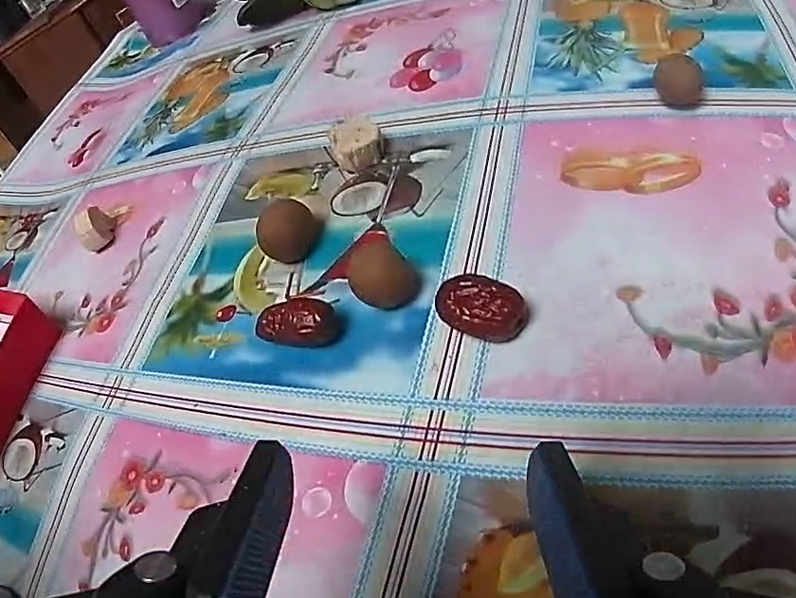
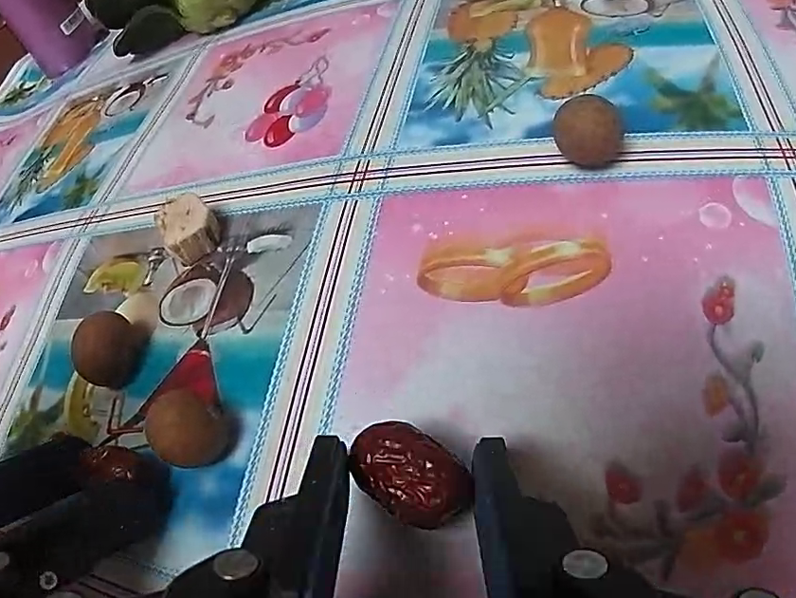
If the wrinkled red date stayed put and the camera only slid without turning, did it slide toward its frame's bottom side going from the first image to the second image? no
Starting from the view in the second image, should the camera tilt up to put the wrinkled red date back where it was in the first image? no
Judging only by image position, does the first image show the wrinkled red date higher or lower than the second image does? higher
